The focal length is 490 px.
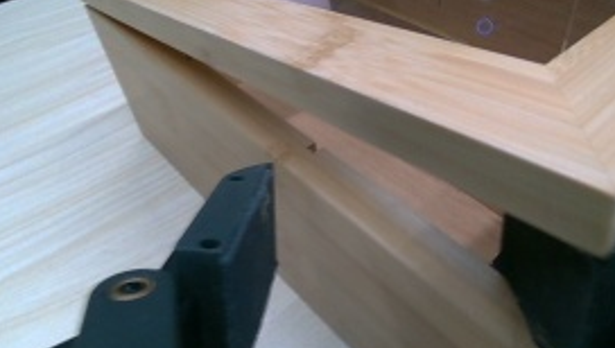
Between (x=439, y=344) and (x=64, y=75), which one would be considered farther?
(x=64, y=75)

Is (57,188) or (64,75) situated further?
(64,75)

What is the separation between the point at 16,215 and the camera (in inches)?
9.52

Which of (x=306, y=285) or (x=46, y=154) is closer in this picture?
(x=306, y=285)

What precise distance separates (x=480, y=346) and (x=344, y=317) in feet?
0.239

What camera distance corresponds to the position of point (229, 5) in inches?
5.72

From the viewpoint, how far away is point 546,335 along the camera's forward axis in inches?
2.92

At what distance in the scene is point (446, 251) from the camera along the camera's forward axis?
0.091 meters

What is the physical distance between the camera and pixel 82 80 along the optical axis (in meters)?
0.327

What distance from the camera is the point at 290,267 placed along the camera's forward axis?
0.579 feet

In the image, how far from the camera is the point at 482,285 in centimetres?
8.4

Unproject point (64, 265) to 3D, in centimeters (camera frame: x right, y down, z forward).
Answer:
(-10.2, 3.9, 21.6)

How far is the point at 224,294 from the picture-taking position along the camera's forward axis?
72 millimetres

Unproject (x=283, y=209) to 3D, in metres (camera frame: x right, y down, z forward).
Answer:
(-0.007, 0.010, 0.144)

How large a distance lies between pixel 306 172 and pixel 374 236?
3.1cm

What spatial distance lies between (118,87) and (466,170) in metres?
0.286

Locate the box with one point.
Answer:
(503, 98)

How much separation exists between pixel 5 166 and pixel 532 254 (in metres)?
0.275
